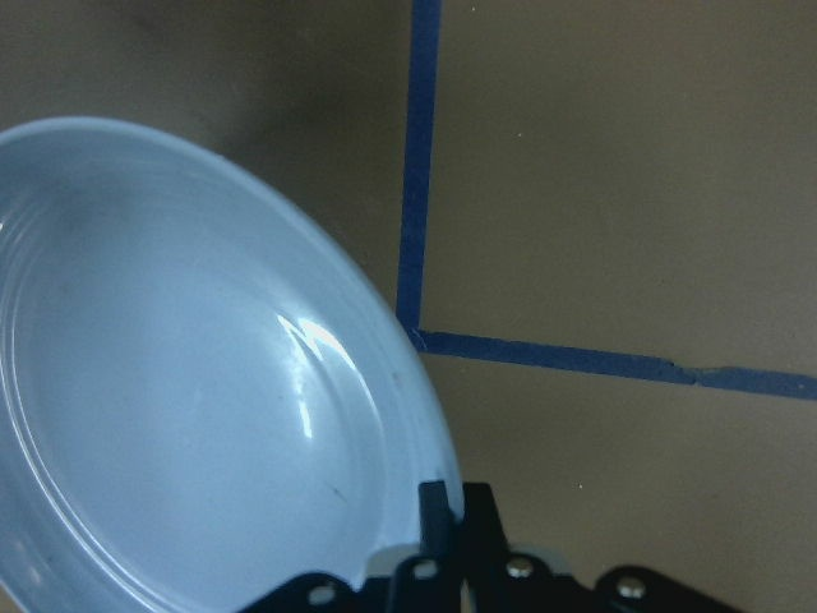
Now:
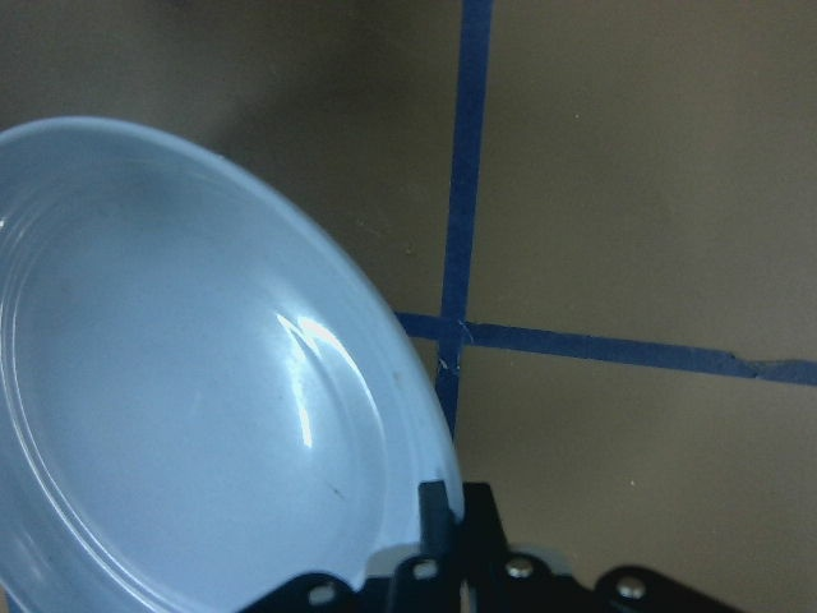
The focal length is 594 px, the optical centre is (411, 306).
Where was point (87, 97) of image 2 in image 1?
[57, 112]
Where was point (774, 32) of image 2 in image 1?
[701, 57]
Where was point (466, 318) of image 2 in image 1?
[419, 327]
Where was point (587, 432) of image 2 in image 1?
[537, 437]
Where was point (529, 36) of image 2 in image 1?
[473, 59]
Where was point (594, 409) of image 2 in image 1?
[542, 414]
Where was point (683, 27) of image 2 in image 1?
[616, 52]
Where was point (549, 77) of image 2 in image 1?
[493, 97]
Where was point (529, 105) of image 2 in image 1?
[474, 123]
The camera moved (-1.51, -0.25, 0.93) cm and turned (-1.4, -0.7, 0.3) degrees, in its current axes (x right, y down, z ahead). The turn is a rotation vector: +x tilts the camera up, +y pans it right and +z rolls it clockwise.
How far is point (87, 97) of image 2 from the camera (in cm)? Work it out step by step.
Match in image 1: (57, 112)
Lens distortion: small
With the camera's turn undone = (57, 112) rotated by (1.4, 0.7, -0.3) degrees = (63, 99)
Disparity in x = 63 - 87 = -24 px
Pixels from centre = 63 - 411 = -348 px
Depth = (focal length * move right - pixels from centre * move ahead) / disparity = (594 * (-1.51) - (-348) * 0.93) / (-24) = (-896.94 - (-323.64)) / (-24) = -573.3 / (-24) = 23.9 cm
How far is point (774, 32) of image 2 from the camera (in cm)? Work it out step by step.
Match in image 1: (701, 57)
Lens distortion: small
With the camera's turn undone = (701, 57) rotated by (1.4, 0.7, -0.3) degrees = (712, 37)
Disparity in x = 712 - 774 = -62 px
Pixels from centre = 712 - 411 = 301 px
Depth = (focal length * move right - pixels from centre * move ahead) / disparity = (594 * (-1.51) - 301 * 0.93) / (-62) = (-896.94 - 279.93) / (-62) = -1176.87 / (-62) = 19.0 cm
